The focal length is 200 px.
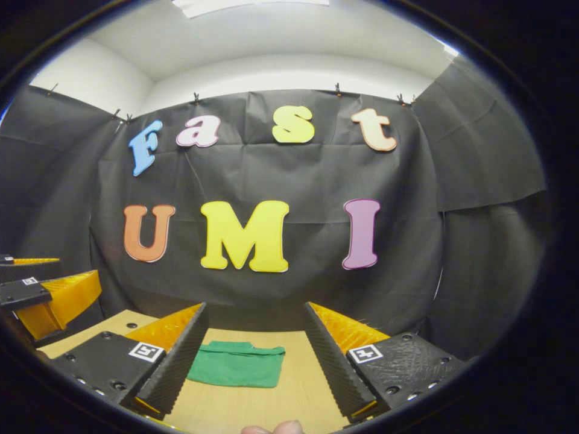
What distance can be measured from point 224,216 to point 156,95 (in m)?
1.44

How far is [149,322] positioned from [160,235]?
18.83 inches

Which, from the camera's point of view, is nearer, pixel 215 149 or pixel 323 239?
pixel 323 239

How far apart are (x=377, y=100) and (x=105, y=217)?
1699 millimetres

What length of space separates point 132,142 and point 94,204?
0.49m

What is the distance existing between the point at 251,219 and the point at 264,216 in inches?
2.04

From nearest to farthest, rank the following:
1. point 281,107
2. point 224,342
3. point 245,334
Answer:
point 224,342 < point 245,334 < point 281,107

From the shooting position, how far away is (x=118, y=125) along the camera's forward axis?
2.591 feet

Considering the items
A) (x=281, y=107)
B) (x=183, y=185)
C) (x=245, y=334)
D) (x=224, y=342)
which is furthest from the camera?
(x=281, y=107)

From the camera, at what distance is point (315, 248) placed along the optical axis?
0.72 m

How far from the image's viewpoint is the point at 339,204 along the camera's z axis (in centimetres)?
75.7

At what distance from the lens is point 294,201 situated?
760mm

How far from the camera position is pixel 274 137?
0.83 meters

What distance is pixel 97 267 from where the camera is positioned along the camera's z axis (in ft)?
1.98

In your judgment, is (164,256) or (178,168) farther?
(178,168)

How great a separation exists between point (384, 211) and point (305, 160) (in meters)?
0.42

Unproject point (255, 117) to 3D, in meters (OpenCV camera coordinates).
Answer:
(-0.149, -0.570, 0.835)

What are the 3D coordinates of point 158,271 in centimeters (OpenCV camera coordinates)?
(-55.1, 26.8, 65.4)

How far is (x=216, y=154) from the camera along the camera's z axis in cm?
79.2

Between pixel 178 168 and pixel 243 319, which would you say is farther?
pixel 178 168

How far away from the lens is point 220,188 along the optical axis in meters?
0.76

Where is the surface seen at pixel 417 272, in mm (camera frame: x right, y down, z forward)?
(590, 266, 689)

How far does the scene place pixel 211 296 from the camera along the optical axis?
663 millimetres
